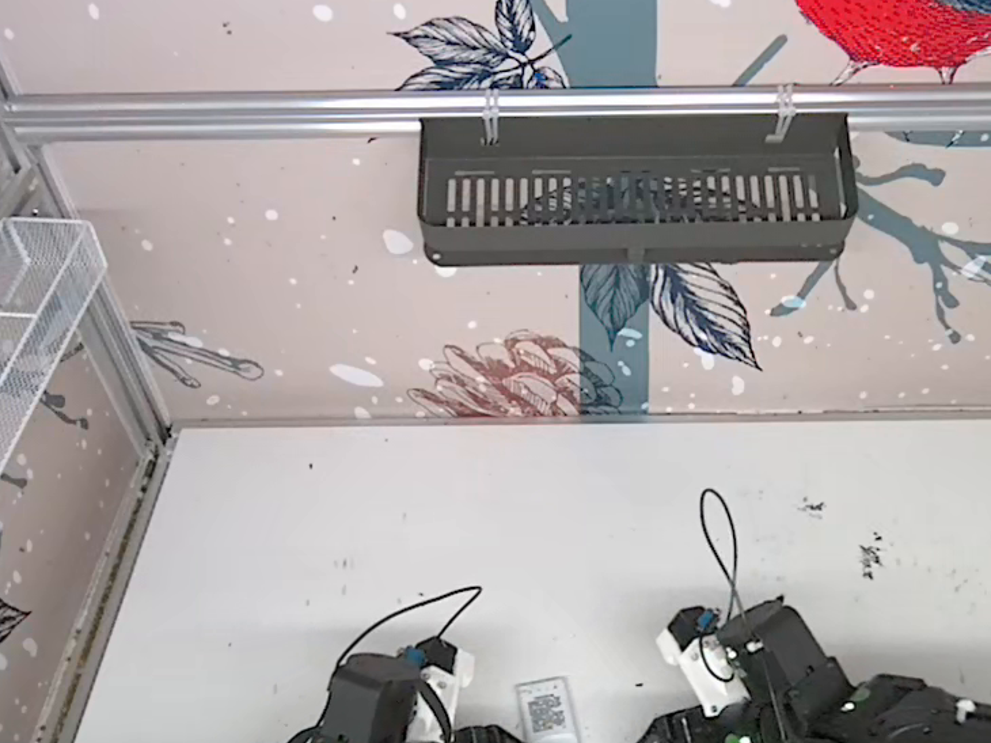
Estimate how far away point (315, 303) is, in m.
1.171
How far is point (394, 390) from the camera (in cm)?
127.2
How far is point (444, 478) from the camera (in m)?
1.232
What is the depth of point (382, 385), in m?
1.267
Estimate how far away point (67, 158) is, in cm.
102.2
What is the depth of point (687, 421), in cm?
129.2
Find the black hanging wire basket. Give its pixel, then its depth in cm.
(493, 198), 97.0 cm
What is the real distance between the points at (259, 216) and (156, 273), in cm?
14.6
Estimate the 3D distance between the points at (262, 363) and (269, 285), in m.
0.132
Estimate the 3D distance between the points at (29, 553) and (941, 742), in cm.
91.9
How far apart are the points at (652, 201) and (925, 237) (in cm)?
31.0
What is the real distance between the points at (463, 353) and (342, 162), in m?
0.280
